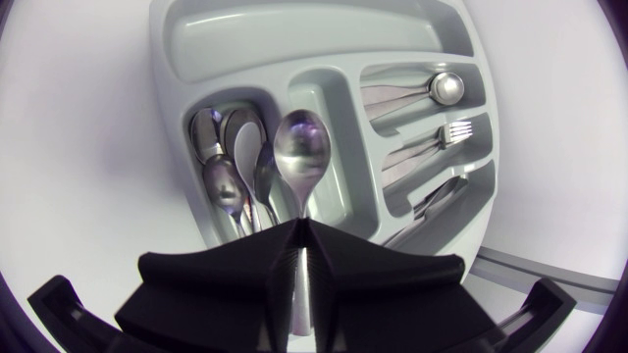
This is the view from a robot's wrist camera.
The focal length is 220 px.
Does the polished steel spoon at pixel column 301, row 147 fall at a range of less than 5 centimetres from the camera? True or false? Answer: false
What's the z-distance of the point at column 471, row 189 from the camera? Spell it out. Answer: twenty-seven centimetres
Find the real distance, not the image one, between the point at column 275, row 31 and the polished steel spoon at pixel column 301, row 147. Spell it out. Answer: twelve centimetres
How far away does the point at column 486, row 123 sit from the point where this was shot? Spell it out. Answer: twenty-three centimetres
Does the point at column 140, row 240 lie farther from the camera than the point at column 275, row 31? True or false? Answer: false
